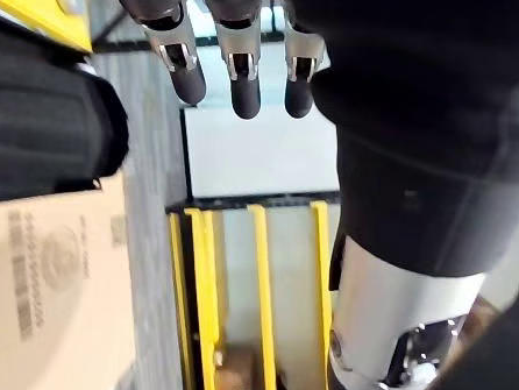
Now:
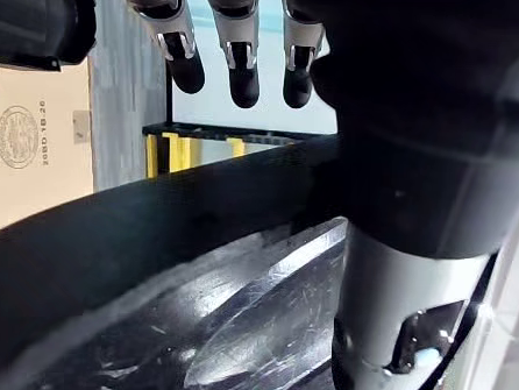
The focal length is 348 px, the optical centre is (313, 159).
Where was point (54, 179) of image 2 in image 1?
[95, 292]
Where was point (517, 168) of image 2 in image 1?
on the gripper
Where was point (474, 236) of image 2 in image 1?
on the gripper
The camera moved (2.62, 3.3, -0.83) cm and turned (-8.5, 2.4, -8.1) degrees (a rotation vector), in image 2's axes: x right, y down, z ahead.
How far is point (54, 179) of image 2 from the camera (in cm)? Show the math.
Match in image 1: (95, 292)
Lens distortion: small
Corrected for the turn = (95, 292) rotated by (8.5, -2.4, 8.1) degrees = (70, 207)
Parallax in y = 207 - 179 = 28 px
Pixels from centre = 207 - 159 = 48 px
Depth = (focal length × move down - pixels from centre × move ahead) / parallax = (348 × 3.3 - 48 × (-0.83)) / 28 = (1148.4 - (-39.84)) / 28 = 1188.24 / 28 = 42.4 cm
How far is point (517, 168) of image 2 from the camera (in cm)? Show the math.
Match in image 1: it moves with the camera, so can't triangulate
Depth ≈ 6.1 cm
